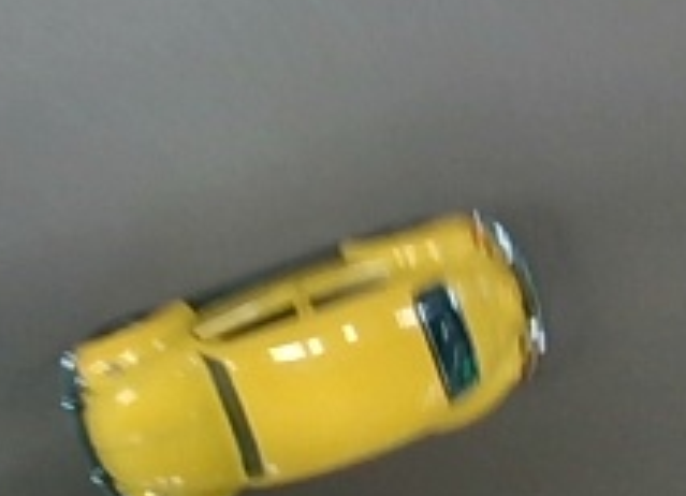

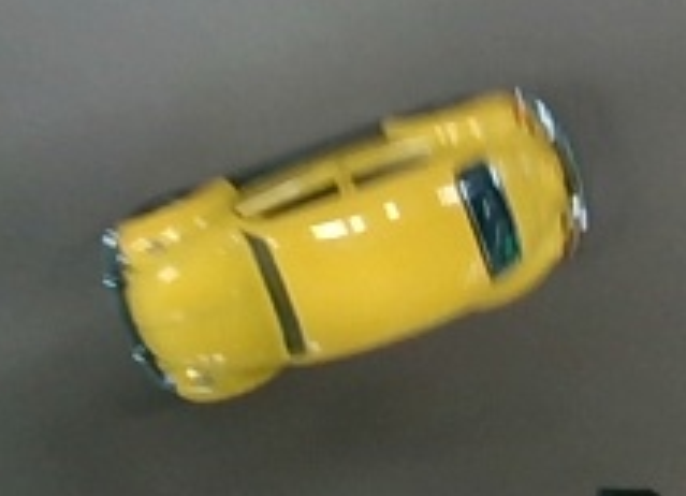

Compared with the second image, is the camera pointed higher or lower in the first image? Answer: higher
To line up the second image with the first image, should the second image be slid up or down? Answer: down
